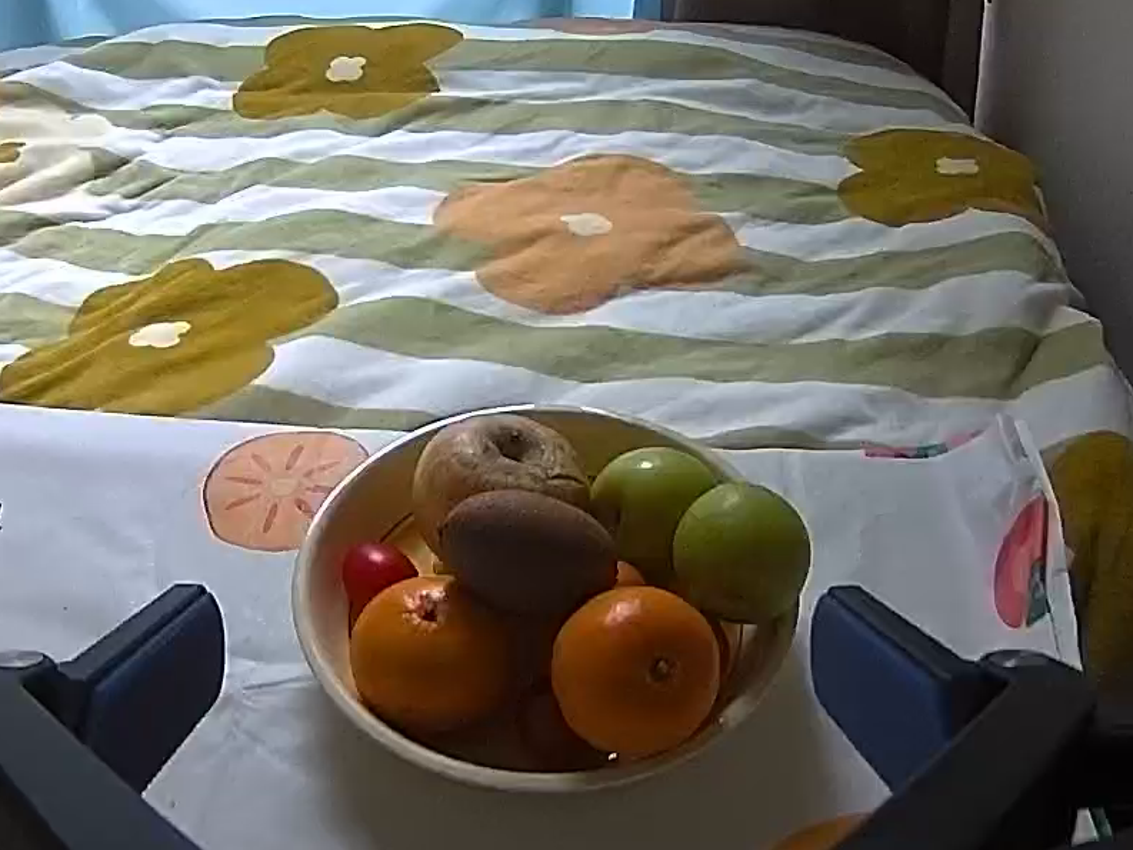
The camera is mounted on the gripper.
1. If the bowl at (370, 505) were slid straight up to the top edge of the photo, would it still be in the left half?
Yes.
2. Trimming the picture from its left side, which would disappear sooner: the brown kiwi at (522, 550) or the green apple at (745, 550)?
The brown kiwi.
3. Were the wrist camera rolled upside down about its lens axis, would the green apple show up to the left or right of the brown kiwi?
Left.
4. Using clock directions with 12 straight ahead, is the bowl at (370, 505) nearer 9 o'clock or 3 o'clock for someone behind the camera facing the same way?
9 o'clock.
